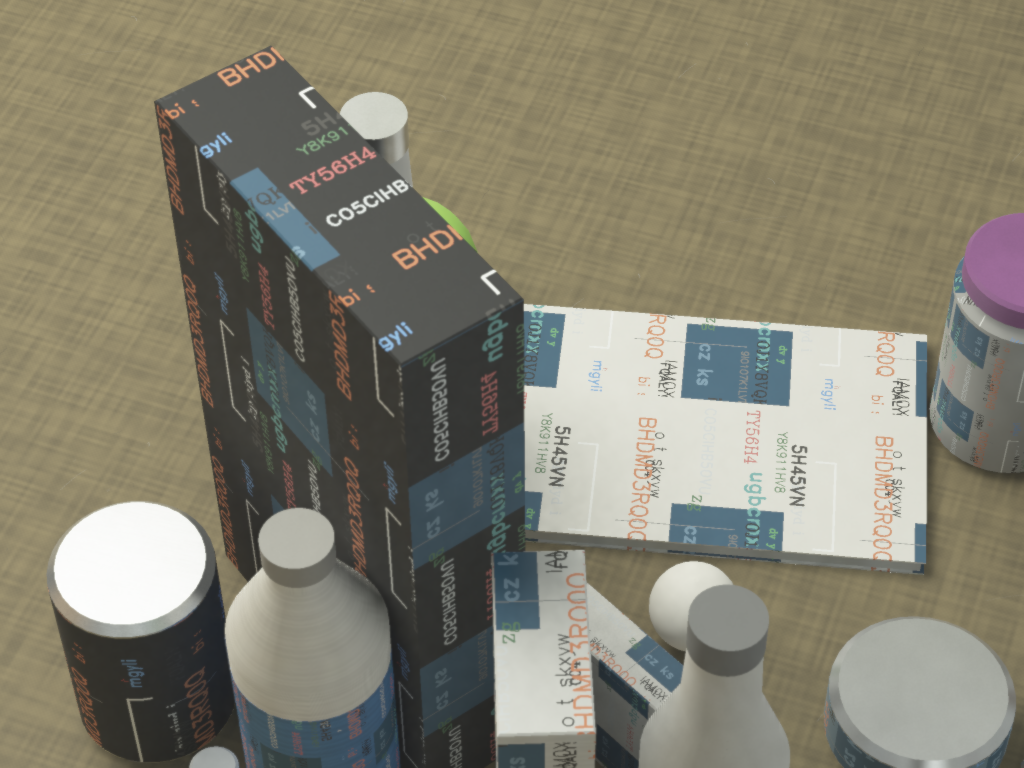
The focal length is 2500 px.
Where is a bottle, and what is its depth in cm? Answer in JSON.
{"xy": [311, 655], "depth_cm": 101.1}
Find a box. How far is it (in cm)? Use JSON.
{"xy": [353, 376], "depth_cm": 95.7}
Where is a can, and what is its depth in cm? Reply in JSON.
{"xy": [143, 630], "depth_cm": 107.6}
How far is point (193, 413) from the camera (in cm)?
129.4
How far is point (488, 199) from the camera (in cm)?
139.3
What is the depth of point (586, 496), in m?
1.245
